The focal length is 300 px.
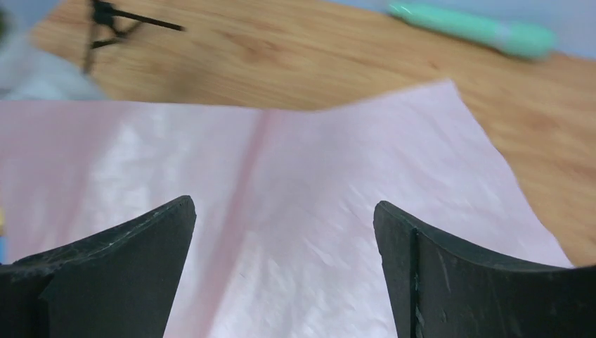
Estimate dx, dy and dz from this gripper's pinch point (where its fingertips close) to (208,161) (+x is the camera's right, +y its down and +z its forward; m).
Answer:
(-0.079, -0.023, 0.145)

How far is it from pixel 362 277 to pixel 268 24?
1.422ft

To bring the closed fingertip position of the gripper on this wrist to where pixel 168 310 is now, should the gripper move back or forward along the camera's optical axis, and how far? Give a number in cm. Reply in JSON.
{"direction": "back", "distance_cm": 3.0}

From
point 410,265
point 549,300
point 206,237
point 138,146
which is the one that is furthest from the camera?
point 206,237

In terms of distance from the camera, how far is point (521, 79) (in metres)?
0.434

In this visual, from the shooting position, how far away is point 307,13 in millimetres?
528

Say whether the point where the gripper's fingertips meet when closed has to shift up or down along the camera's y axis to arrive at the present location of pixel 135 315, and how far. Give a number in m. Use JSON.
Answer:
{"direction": "down", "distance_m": 0.029}

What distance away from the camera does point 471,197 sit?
1.184 feet

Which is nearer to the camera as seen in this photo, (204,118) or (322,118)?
(204,118)

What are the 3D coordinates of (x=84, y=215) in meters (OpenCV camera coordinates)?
(-0.188, 0.043, 0.266)

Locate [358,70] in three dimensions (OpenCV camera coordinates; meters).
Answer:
(0.097, -0.149, 0.463)

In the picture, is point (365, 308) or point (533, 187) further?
point (533, 187)

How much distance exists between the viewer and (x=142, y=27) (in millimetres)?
540

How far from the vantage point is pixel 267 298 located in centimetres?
32.5

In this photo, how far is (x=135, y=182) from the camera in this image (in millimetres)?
268

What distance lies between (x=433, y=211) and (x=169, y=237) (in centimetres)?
32.1

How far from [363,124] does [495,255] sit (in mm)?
349

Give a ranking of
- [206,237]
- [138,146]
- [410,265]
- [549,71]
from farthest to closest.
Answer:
[549,71], [206,237], [138,146], [410,265]

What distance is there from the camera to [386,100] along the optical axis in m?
0.430

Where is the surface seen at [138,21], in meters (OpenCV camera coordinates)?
(-0.279, -0.258, 0.530)

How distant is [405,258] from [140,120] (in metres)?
0.261

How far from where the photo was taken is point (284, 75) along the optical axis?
468 millimetres

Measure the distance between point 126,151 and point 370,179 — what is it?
10.74 inches

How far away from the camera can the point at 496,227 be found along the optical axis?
34.5 cm

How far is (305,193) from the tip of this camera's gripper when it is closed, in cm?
22.7

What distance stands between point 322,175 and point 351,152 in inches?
1.99

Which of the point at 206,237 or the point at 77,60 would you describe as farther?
the point at 77,60
